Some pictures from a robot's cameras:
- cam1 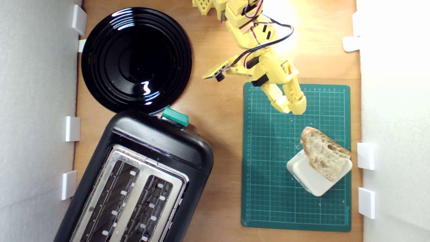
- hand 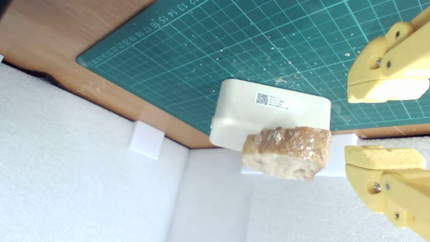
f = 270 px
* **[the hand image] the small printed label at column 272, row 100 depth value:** 0.352 m
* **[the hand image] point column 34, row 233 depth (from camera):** 0.449 m
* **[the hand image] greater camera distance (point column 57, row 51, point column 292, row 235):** point column 292, row 235
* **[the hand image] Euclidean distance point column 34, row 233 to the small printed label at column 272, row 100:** 0.447 m
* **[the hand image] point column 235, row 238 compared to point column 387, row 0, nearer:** point column 387, row 0
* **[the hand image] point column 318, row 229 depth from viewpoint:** 0.443 m
